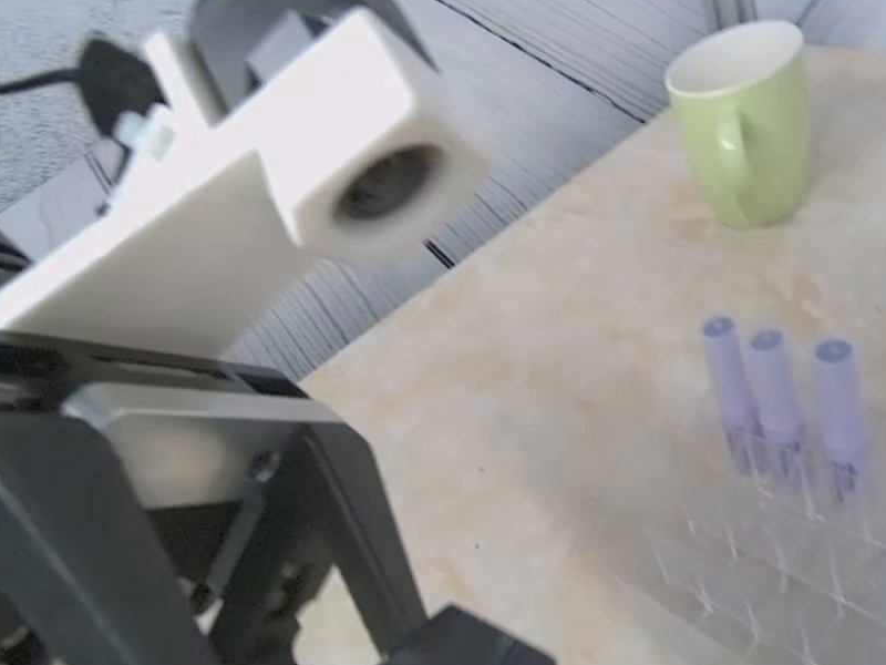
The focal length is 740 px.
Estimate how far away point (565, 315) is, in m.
0.505
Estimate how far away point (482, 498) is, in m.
0.423
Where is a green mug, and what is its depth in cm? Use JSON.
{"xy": [755, 182], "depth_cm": 46.2}
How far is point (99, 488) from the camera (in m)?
0.105
